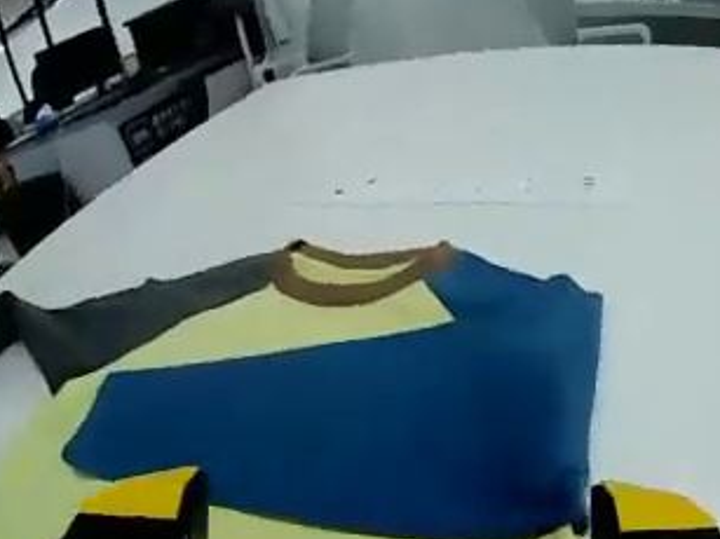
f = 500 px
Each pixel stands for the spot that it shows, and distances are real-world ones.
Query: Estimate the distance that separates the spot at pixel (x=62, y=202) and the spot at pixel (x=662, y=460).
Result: 8.5 ft
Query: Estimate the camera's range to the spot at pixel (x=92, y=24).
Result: 11.7 ft
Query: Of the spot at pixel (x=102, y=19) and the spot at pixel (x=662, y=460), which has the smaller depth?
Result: The spot at pixel (x=662, y=460)
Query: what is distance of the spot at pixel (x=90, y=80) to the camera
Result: 8.0 ft
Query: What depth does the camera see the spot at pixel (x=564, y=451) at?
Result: 0.6 ft
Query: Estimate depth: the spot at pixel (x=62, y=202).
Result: 7.1 ft
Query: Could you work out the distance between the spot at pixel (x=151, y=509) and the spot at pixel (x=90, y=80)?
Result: 9.9 ft
